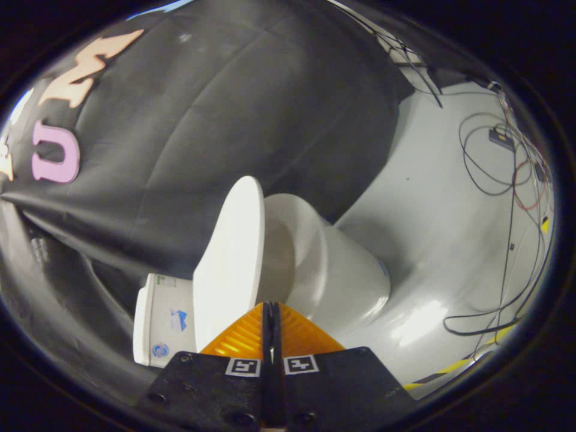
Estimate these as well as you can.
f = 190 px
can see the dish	No
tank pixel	(x=164, y=327)
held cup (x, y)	No held cup visible
